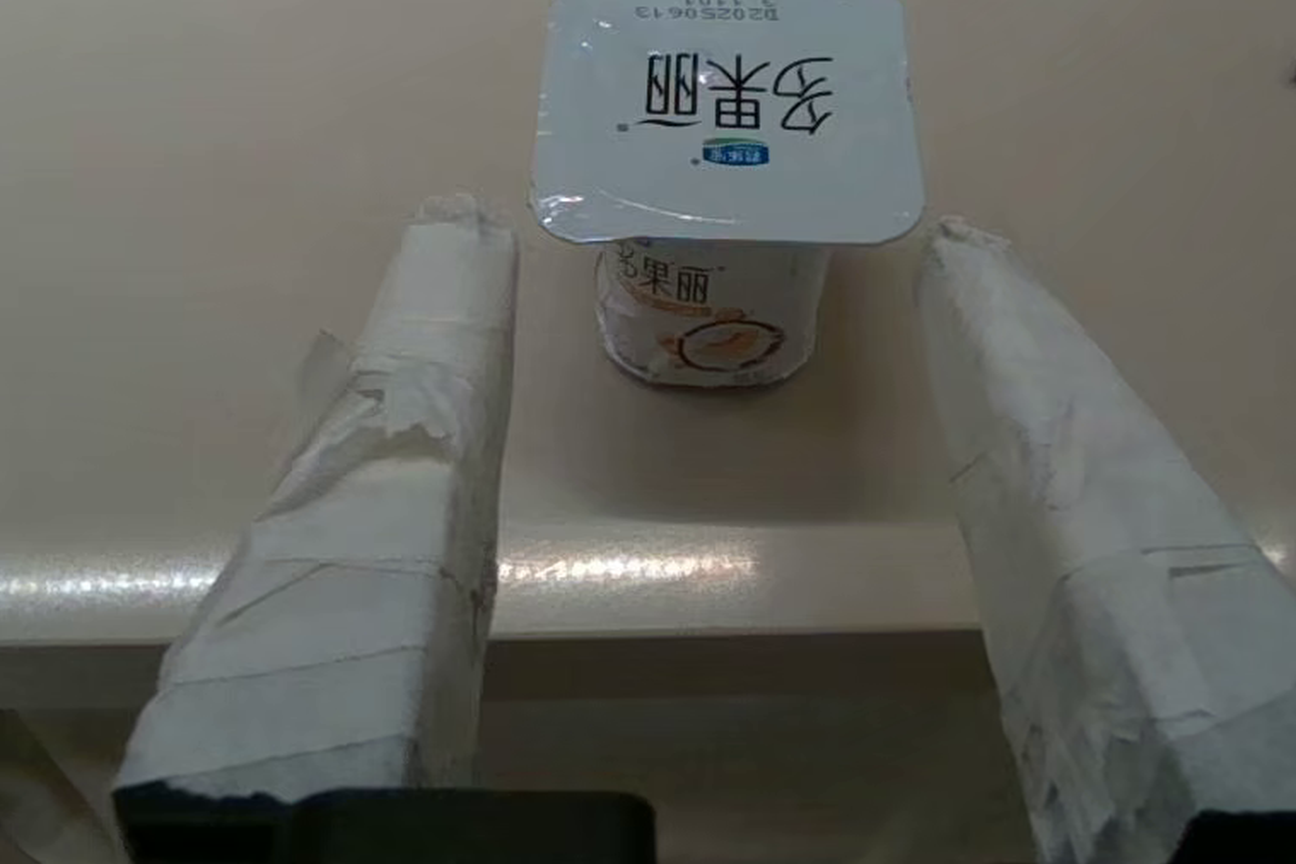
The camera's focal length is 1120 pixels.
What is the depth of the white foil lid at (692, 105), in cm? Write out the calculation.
True span ~ 6.3 cm
Edge pixels: (541, 104), (911, 107)
Apparent span = sqrt((911 - 541)**2 + (107 - 104)**2) = 370 px
Depth = focal length * true span / apparent span = 1120 * 6.3 / 370 = 19.1 cm
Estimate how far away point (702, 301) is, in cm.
19.8
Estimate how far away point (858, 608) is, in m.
0.20
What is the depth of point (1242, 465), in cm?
21.8
